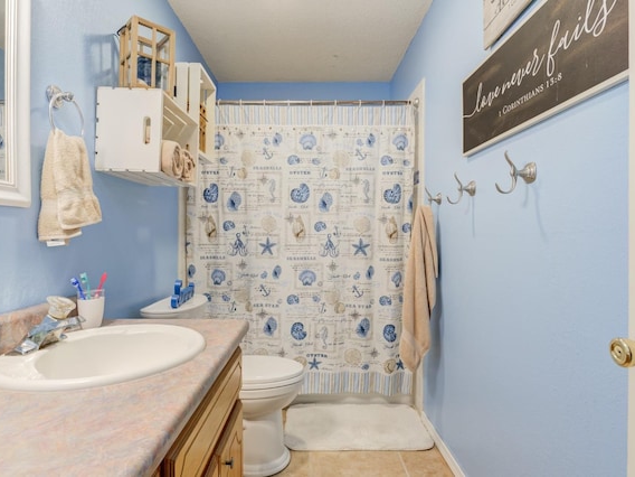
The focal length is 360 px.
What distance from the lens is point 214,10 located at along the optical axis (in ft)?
6.83

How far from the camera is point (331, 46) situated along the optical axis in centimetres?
249

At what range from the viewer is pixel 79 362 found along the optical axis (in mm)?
937

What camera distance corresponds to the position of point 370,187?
2249mm

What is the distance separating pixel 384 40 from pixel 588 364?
224 cm

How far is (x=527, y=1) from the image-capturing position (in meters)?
1.13

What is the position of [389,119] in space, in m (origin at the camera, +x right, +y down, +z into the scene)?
(0.44, -0.73, 2.24)

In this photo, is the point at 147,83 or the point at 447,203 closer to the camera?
the point at 147,83

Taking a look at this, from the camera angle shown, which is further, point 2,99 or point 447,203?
point 447,203

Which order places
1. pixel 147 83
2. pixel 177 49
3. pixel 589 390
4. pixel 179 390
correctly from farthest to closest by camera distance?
pixel 177 49 → pixel 147 83 → pixel 589 390 → pixel 179 390

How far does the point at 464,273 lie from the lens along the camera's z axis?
1.60 m

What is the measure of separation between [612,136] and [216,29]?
2.23 m

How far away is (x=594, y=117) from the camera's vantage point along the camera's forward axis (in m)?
0.89

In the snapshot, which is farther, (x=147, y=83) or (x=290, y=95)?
(x=290, y=95)

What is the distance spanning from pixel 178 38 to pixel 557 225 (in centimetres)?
221

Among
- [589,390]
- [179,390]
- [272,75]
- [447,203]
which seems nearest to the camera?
[179,390]

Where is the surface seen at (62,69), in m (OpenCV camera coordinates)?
(-0.81, -0.53, 1.12)

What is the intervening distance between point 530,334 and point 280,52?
92.4 inches

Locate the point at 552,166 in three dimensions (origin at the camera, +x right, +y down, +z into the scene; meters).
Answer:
(0.65, -0.20, 1.03)

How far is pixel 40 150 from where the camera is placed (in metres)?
1.03

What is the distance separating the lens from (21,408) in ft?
1.90

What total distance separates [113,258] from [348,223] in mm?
1311

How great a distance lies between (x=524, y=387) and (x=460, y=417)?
1.94 feet
